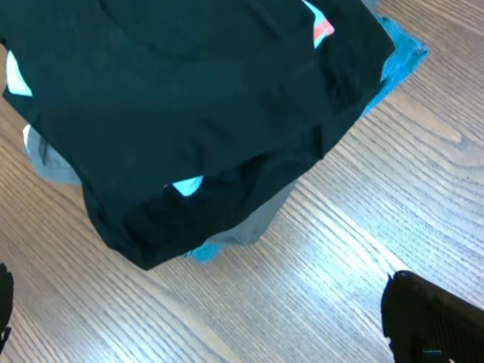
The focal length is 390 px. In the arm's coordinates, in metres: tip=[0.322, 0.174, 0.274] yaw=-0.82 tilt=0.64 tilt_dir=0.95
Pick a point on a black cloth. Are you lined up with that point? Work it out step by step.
Black cloth: at (184, 85)
Where the gripper would land if lowered vertically: (238, 236)
Offset right in the image: about -0.029 m
Offset up in the image: about 0.095 m
Image right, in the arm's axes = (cos(yaw), sin(yaw)) = (cos(-0.82), sin(-0.82)) = (0.682, -0.731)
Image up, in the arm's axes = (-sin(yaw), cos(yaw)) = (0.731, 0.682)
Move = offset right * image right + offset up * image up = -0.029 * (0.682, -0.731) + 0.095 * (0.731, 0.682) = (0.050, 0.086) m
Target = tip + move = (0.322, 0.174) + (0.050, 0.086) = (0.372, 0.260) m
Distance to move = sqrt(0.050^2 + 0.086^2) = 0.099 m
Lined up (within 0.02 m)? 0.099 >= 0.02, so no
